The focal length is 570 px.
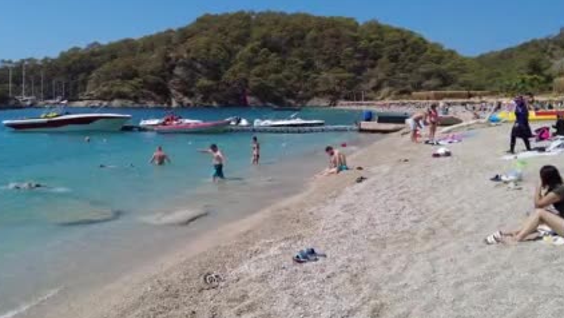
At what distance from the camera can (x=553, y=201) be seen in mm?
6493

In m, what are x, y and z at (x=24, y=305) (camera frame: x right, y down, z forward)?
(-3.05, 1.73, 6.69)

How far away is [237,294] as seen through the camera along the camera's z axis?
20.0 ft

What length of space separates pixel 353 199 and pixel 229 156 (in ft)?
48.3

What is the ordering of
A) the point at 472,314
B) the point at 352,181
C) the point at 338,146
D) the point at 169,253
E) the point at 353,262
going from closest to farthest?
the point at 472,314 < the point at 353,262 < the point at 169,253 < the point at 352,181 < the point at 338,146

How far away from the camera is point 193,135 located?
4041cm

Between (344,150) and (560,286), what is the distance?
23455 millimetres

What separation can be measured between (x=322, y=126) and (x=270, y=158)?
20.4 meters

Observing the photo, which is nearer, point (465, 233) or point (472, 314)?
point (472, 314)

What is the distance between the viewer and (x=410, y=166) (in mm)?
16262

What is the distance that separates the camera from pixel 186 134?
1629 inches

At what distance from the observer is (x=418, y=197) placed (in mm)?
11009

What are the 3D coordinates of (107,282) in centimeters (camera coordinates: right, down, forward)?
(-233, 165, 756)

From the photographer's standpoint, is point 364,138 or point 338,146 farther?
point 364,138

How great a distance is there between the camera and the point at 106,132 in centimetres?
4532

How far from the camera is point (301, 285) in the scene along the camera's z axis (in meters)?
6.07

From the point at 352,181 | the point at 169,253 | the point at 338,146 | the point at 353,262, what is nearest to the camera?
the point at 353,262

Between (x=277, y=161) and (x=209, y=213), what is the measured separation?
38.3ft

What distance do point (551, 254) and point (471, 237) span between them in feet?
4.77

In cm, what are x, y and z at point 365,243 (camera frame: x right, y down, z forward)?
(111, 113, 769)

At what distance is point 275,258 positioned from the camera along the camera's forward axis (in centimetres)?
735

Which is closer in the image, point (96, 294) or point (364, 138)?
point (96, 294)

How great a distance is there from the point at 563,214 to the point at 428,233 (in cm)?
186
